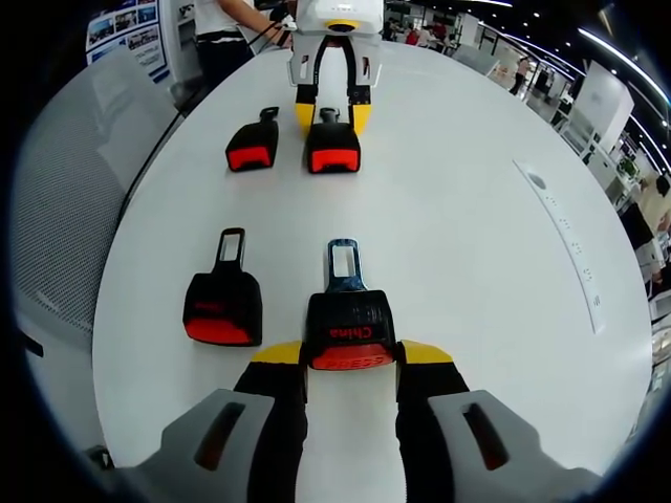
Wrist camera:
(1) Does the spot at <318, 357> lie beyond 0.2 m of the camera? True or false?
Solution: false
